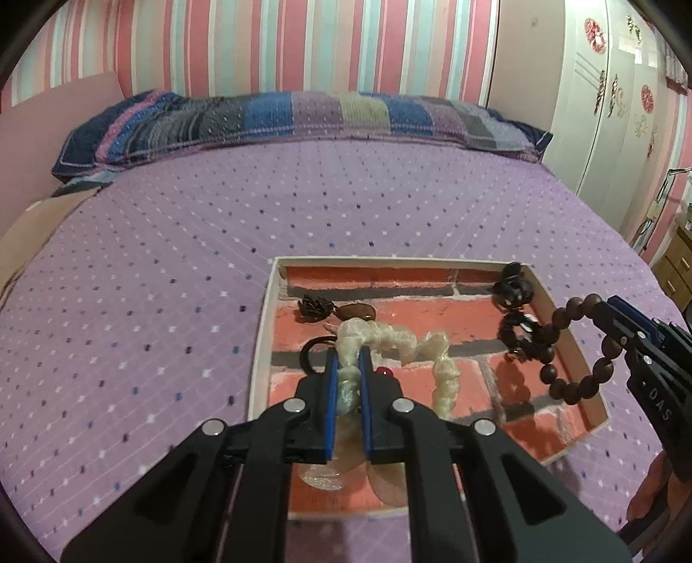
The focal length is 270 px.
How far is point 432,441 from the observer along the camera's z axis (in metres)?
0.06

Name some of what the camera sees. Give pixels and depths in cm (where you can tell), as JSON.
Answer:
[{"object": "shallow box", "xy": [260, 347], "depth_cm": 19.9}, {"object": "purple dotted bedspread", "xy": [173, 242], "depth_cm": 35.1}, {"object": "brown oval pendant", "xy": [357, 311]}, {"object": "black hair tie", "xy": [312, 351]}, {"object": "brown wooden bead bracelet", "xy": [575, 373]}]

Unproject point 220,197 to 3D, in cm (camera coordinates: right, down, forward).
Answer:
(-24.3, -16.8, 45.6)

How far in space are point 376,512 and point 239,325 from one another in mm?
211

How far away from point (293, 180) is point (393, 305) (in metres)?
0.36

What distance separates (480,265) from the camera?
30.3cm

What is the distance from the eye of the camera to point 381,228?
390mm

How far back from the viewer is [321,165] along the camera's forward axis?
1.908ft

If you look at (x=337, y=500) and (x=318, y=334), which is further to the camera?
(x=318, y=334)

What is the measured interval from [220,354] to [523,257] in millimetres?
451

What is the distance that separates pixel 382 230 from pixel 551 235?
1.272ft

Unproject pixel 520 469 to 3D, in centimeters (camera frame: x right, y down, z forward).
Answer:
(4.3, 4.6, 4.3)

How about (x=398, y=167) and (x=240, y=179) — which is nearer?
(x=240, y=179)

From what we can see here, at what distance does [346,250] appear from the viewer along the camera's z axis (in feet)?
1.14

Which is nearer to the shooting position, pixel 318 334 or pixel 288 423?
pixel 288 423

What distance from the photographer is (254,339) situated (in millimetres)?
243

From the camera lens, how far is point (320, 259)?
0.928ft

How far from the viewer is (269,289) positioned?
244 mm
